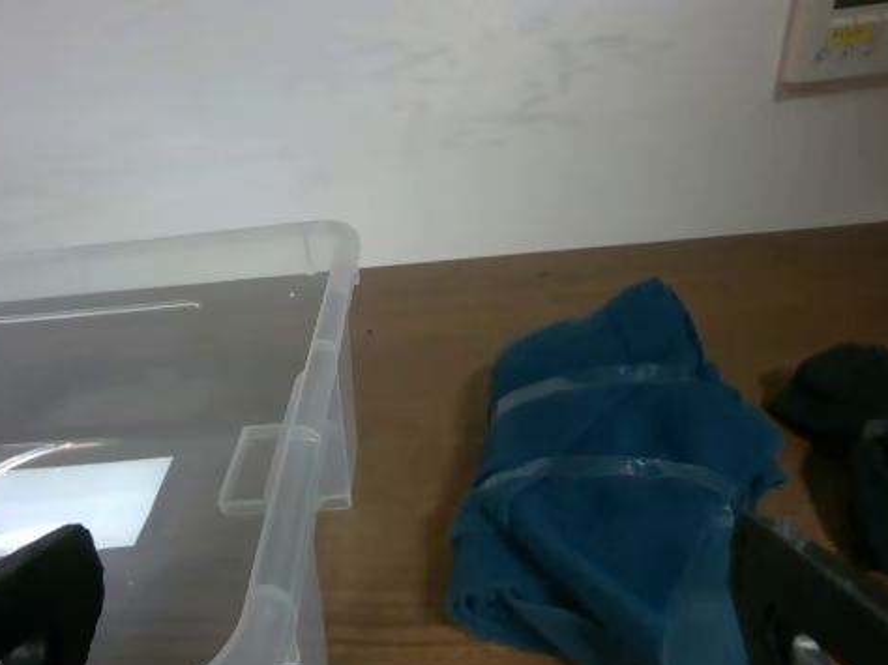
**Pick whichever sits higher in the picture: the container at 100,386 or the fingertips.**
The container at 100,386

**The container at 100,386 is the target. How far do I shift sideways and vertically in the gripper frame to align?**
Left by 18.7cm; down by 12.1cm

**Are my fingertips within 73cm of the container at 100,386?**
Yes

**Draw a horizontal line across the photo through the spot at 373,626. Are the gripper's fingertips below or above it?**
Above

